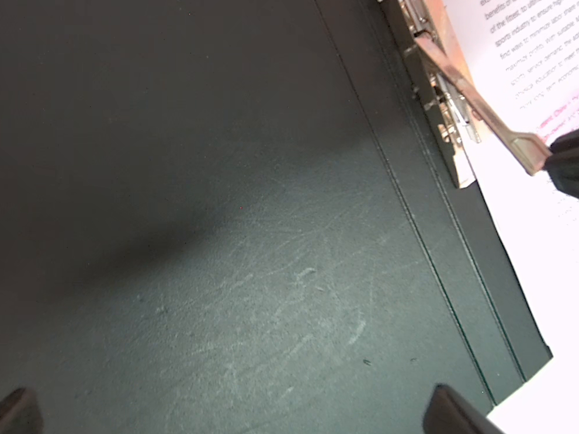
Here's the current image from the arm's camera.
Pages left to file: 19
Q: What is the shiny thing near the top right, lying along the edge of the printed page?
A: It is a metal clip mechanism of the kind that holds papers in a binder or folder.
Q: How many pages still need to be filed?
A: 19 pages
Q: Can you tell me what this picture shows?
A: It shows a close view of a scuffed black binder or folder lying open, with a metal clip and printed paper at the upper right and dark gripper tips at the edges.
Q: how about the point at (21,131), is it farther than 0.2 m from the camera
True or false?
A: False
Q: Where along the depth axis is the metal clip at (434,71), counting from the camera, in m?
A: ~0.187 m
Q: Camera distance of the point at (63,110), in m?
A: ~0.128 m
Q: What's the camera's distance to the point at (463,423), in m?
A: ~0.090 m
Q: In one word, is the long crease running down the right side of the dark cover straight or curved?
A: Straight
